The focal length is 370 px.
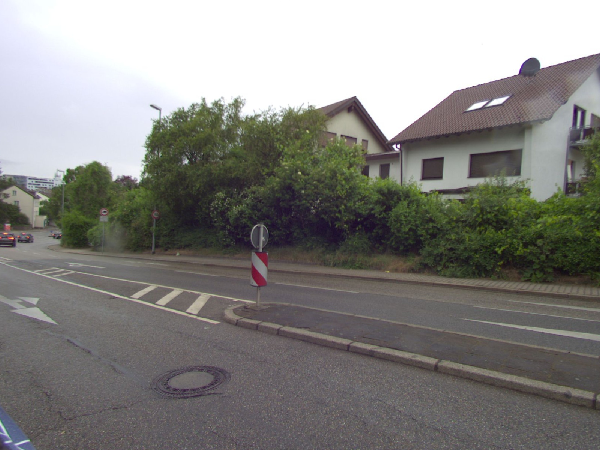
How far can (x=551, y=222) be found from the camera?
11.8 meters

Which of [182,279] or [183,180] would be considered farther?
[183,180]

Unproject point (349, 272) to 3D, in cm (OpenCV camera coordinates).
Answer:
(196, 180, 1483)

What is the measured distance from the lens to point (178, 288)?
10.1 metres

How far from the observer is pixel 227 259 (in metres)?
21.1

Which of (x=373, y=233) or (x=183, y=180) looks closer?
(x=373, y=233)

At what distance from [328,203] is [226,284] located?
22.6 ft

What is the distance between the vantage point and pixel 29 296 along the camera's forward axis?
8726 mm

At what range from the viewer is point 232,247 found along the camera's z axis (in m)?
21.4

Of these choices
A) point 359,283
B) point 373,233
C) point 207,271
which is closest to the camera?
point 359,283

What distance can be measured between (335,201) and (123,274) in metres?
9.17

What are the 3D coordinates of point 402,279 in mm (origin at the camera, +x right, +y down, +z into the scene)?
(3389, 1776, 12583)

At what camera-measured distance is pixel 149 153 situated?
82.9 ft

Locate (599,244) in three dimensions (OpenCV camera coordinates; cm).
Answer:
(847, 53, 1087)

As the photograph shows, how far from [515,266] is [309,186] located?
27.9 feet

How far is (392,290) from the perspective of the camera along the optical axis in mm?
10439

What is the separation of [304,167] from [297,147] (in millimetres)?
1271

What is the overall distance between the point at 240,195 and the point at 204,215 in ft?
10.6

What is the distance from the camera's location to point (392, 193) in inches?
627

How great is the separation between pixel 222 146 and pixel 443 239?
13814mm

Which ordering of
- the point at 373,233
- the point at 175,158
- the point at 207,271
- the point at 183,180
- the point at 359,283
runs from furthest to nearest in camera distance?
the point at 183,180
the point at 175,158
the point at 373,233
the point at 207,271
the point at 359,283

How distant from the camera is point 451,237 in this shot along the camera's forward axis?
13525 mm

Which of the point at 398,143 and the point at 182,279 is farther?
the point at 398,143
